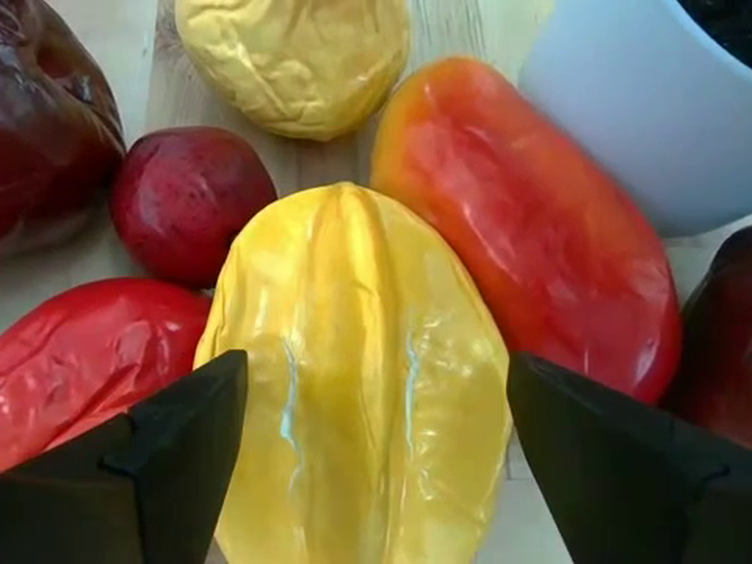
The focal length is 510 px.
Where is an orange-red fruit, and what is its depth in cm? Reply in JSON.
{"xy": [528, 220], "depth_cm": 12.9}
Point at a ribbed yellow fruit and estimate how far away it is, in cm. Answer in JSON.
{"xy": [354, 368], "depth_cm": 10.5}
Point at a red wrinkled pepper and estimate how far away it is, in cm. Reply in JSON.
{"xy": [35, 376], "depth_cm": 11.2}
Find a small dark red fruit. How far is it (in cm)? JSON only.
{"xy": [188, 198], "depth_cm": 13.2}
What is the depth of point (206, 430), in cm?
8.2
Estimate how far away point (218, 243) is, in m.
0.13
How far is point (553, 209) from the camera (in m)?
0.13
